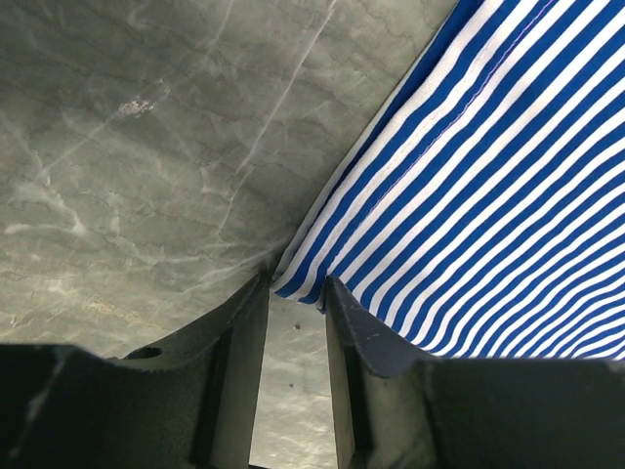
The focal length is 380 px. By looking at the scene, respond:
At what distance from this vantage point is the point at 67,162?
0.113m

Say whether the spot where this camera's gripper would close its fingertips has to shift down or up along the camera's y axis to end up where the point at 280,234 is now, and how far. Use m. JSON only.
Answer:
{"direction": "up", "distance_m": 0.019}

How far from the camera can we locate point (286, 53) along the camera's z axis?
0.343 feet

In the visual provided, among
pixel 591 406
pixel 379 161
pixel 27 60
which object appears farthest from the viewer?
pixel 379 161

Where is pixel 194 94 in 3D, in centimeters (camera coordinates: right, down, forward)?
(-3.3, -4.0, 10.7)

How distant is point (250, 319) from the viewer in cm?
10.4

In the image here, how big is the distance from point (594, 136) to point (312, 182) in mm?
102

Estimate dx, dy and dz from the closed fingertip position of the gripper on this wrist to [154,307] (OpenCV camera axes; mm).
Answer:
(-57, 10, 3)

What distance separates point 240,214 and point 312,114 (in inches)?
1.64

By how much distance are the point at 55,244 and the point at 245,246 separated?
6.4 cm

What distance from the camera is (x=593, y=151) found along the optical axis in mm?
139

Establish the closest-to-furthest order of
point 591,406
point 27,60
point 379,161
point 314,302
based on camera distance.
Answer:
point 591,406
point 27,60
point 379,161
point 314,302

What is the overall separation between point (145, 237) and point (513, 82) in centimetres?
13.1

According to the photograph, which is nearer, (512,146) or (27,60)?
(27,60)

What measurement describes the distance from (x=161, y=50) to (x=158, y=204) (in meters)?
0.048

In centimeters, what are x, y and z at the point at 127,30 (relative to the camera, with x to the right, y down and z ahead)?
(-4.7, -5.2, 9.6)

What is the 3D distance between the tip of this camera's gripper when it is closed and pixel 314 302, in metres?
0.017

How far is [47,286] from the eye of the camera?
0.455ft

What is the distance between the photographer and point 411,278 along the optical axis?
0.529ft

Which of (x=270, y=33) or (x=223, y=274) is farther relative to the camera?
(x=223, y=274)

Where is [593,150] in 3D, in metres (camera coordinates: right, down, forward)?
(0.103, -0.031, 0.138)

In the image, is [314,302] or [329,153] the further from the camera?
[314,302]

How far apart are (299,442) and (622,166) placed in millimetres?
218

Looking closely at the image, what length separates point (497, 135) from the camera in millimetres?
129

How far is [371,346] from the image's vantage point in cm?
8.1

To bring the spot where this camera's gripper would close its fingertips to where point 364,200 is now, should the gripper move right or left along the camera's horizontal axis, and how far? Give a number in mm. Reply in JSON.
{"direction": "right", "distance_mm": 25}

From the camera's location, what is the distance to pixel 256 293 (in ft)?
0.393
